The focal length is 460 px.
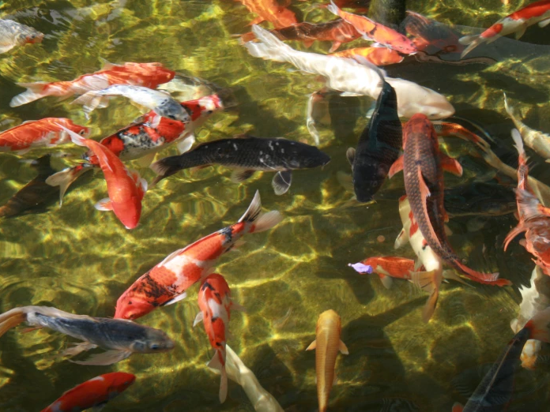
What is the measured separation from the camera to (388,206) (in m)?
4.33

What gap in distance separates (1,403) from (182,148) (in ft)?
8.59

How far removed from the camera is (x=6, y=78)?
226 inches

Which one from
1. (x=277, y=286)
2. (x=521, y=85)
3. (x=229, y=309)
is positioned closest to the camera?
(x=229, y=309)

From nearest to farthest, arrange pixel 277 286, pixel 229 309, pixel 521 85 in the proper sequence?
pixel 229 309 → pixel 277 286 → pixel 521 85

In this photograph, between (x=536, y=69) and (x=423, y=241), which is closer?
(x=423, y=241)

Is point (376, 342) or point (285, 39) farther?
point (285, 39)

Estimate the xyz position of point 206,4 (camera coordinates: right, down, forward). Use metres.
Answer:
(-0.95, -2.82, 6.37)

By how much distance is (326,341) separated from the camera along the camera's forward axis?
347 cm

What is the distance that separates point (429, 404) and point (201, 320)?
189cm

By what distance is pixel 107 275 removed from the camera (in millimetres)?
4284

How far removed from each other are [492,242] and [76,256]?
12.7ft

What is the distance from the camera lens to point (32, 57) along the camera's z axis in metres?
5.93

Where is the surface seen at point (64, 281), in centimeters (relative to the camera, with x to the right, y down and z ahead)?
(-197, 71, 430)

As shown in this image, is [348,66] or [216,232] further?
[348,66]

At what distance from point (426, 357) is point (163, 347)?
6.76 ft

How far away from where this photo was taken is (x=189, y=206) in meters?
4.59

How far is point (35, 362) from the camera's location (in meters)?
3.83

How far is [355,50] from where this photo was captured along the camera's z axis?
5.10 meters

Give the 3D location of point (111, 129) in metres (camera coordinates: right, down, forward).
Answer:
(-1.85, -0.86, 5.16)

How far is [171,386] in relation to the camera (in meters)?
3.67

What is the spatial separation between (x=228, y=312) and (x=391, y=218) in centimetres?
181

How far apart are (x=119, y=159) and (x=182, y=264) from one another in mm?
1047
